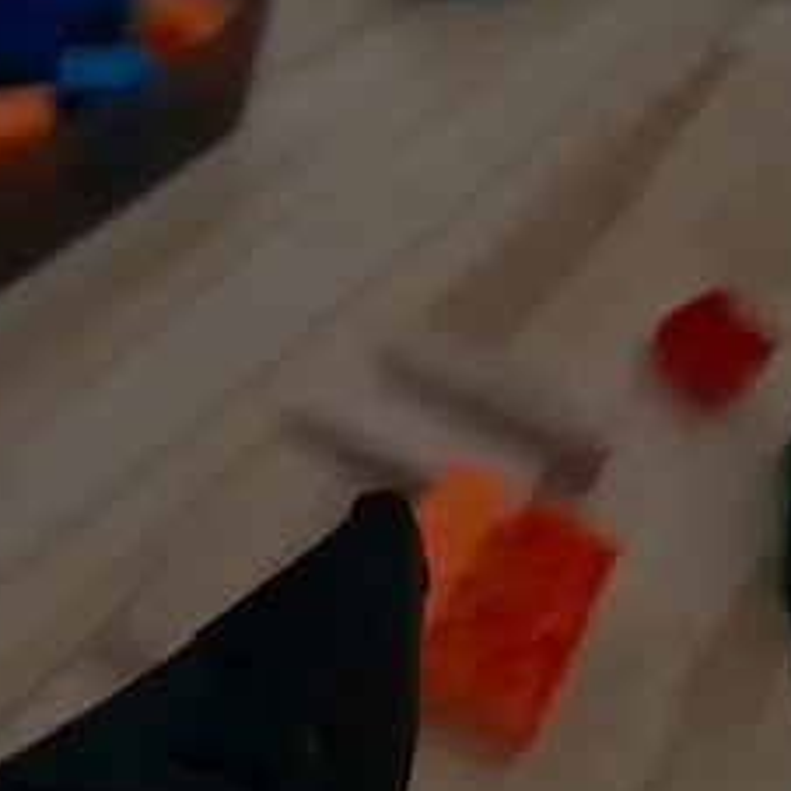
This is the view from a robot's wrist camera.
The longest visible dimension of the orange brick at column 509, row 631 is 65 millimetres.
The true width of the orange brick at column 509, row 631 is 36 millimetres.
